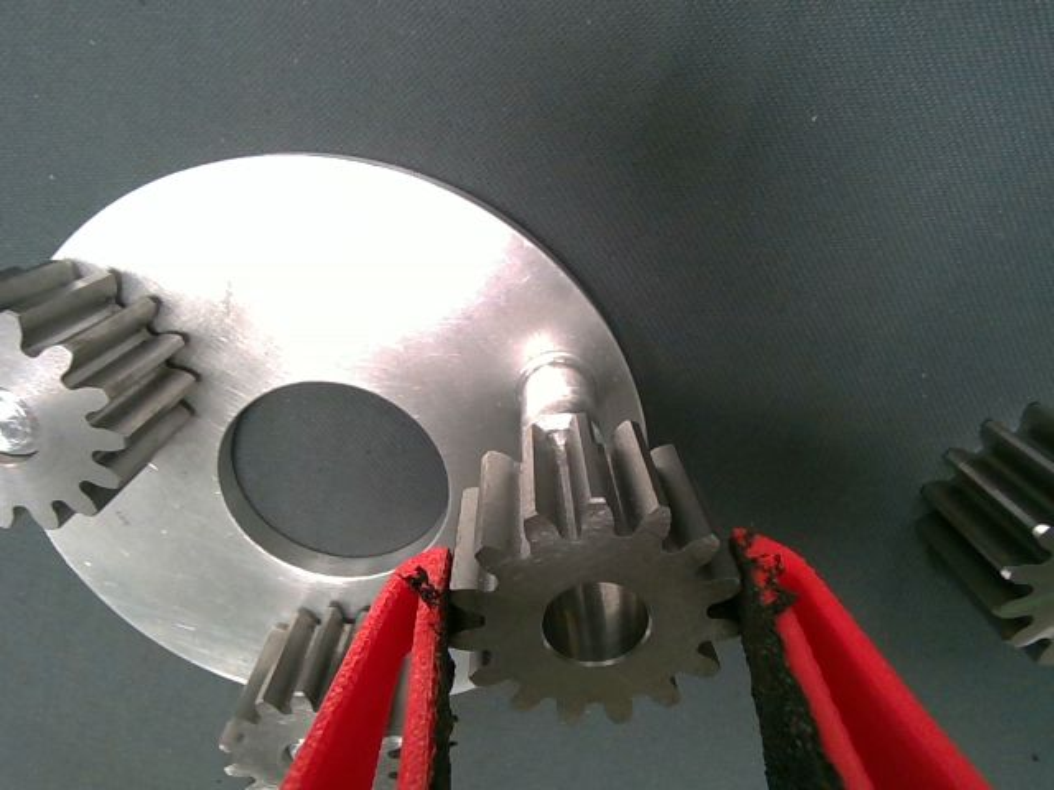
Which is further off, the round metal plate or the larger gear at (595,568)? Answer: round metal plate
Before I do anything, I need to know how wide the larger gear at (595,568) is. In inches, please. Leave out the unit. Answer: 1.5
How much distance separates the camera from the smaller gear at (990,527), in inches? Leave out the unit. Answer: 5.3
